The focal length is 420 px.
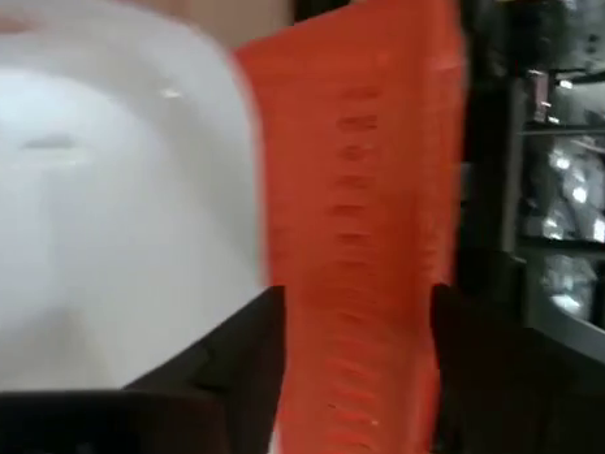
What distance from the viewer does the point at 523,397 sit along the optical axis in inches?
2.48

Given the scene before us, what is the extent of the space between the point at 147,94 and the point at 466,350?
0.153 metres

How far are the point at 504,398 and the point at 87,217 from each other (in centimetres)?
14.2

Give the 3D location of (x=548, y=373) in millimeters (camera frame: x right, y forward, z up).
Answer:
(36, 60, -22)

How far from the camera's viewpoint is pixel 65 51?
0.142 m

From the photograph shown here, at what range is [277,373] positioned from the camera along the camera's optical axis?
0.091 meters

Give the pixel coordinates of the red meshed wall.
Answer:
(354, 190)

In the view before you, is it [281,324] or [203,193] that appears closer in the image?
[281,324]

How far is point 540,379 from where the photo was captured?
0.059 meters

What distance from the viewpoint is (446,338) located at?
9.1cm

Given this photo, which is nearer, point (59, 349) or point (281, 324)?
point (281, 324)

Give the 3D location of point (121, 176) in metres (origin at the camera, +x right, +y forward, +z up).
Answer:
(-0.069, 0.164, 0.019)

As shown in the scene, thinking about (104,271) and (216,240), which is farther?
(216,240)

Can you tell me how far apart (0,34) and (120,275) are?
0.284 ft

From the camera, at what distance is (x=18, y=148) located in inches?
5.14

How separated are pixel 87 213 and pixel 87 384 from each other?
2.45 inches

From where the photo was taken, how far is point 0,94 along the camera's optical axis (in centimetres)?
12.5

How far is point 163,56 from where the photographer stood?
17.7cm
